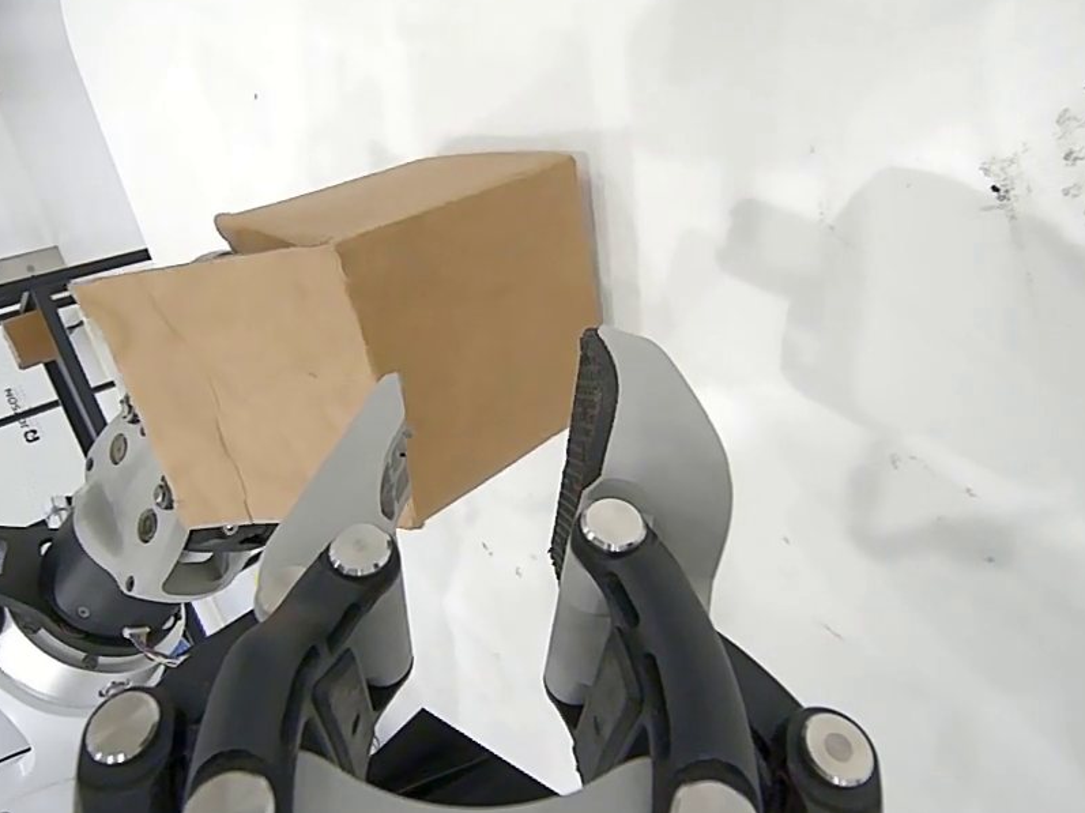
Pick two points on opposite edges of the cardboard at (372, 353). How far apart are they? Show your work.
True size ≈ 13.9 cm
Opposite edges: (144, 418), (597, 290)
Apparent size = √((597 − 144)² + (418 − 290)²) = 471 px
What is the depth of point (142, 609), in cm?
24.5
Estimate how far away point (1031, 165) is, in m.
0.116
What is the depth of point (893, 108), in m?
0.130
